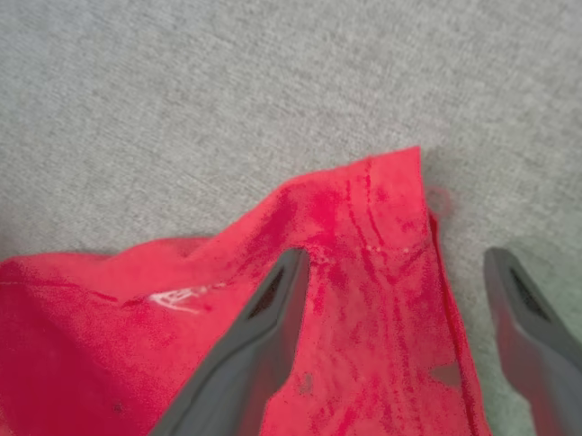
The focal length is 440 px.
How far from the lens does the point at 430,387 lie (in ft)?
0.342

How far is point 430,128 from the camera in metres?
0.112

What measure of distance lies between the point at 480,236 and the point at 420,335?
1.16 inches

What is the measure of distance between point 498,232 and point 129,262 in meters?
0.108

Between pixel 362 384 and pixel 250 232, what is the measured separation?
0.050 m

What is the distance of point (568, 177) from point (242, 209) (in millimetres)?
90

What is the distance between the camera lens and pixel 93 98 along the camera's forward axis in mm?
162

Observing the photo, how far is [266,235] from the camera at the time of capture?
120mm

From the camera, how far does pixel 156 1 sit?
6.01 inches

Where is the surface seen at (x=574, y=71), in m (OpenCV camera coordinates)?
(0.069, -0.037, 0.097)

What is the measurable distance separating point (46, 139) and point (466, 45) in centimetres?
14.3

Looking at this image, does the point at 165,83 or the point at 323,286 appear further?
the point at 165,83

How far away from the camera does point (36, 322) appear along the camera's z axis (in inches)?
6.44

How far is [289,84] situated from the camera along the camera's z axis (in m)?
0.131

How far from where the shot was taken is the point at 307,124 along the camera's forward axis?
0.127 meters

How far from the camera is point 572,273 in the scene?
0.310ft

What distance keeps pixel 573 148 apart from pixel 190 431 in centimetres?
10.0

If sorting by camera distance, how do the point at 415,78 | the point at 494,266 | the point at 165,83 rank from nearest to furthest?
1. the point at 494,266
2. the point at 415,78
3. the point at 165,83

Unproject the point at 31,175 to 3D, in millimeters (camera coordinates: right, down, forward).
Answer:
(-89, -14, 174)

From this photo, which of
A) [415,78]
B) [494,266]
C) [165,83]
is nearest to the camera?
[494,266]

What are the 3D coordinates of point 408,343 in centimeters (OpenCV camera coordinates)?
(2.9, 3.2, 10.7)
